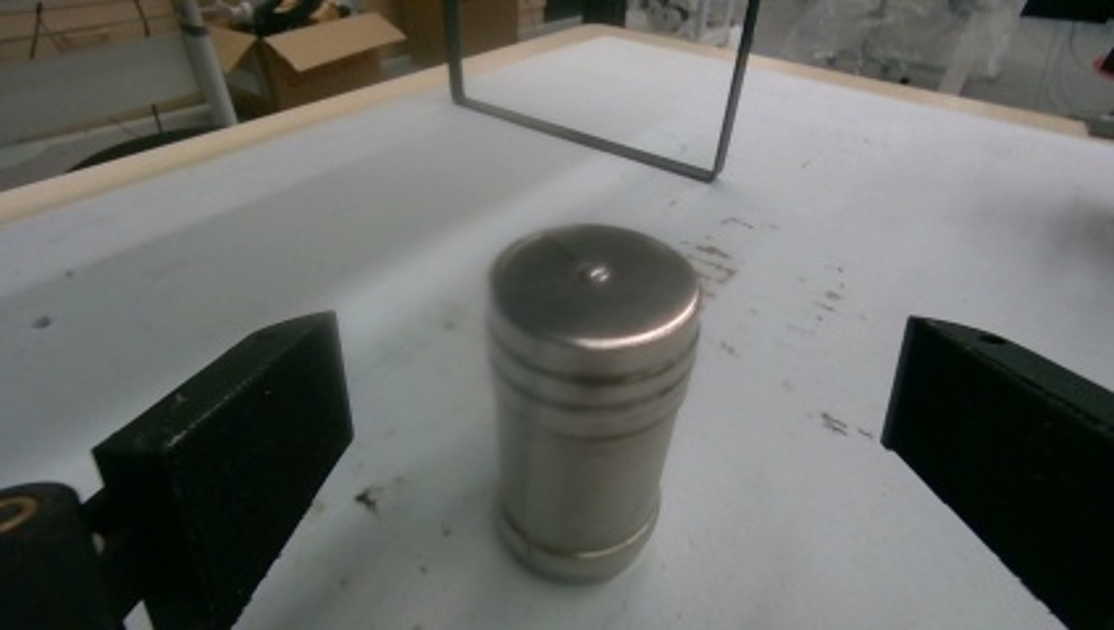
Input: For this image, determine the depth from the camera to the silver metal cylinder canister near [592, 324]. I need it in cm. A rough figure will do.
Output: 10 centimetres
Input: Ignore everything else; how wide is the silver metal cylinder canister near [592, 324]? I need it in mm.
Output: 35 millimetres
